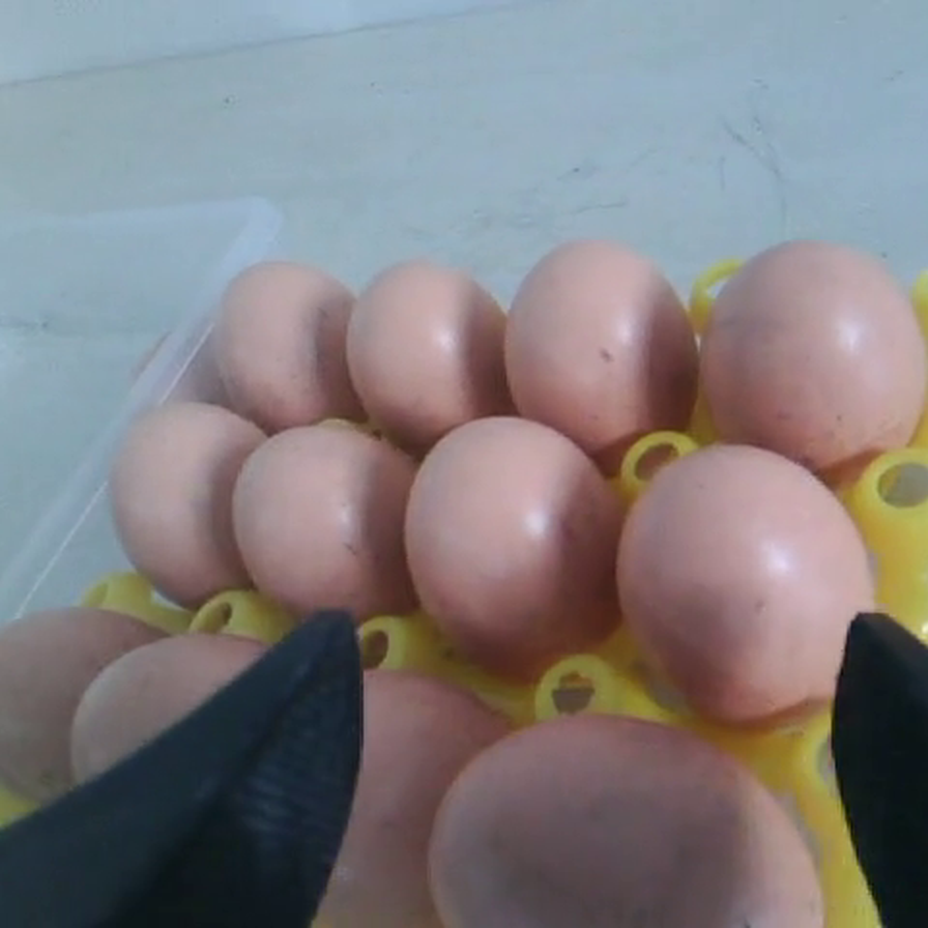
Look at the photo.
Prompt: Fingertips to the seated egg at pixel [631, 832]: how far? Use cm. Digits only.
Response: 2.2

